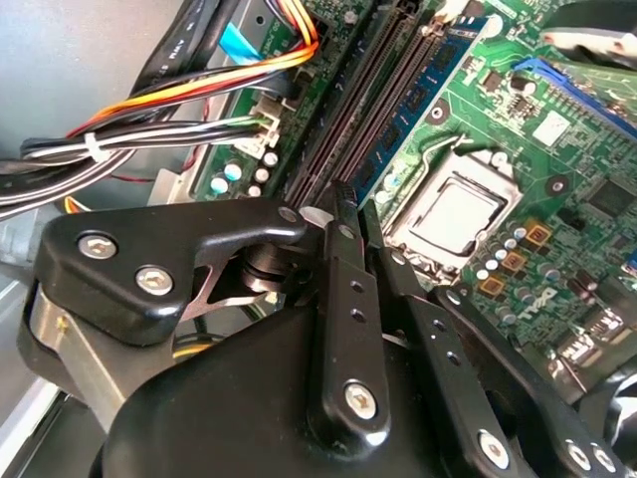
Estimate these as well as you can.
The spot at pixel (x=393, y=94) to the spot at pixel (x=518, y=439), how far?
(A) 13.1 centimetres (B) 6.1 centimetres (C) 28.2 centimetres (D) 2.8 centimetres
(A) 13.1 centimetres
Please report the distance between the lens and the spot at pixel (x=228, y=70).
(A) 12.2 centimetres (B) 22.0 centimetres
(A) 12.2 centimetres
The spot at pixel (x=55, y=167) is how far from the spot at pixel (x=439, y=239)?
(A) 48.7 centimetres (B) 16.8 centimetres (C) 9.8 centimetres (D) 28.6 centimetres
(B) 16.8 centimetres
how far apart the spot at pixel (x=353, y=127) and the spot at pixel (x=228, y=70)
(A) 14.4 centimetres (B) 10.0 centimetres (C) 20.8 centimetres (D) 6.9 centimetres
(D) 6.9 centimetres
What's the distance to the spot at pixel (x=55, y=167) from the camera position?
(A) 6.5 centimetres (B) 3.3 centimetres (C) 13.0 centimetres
(C) 13.0 centimetres
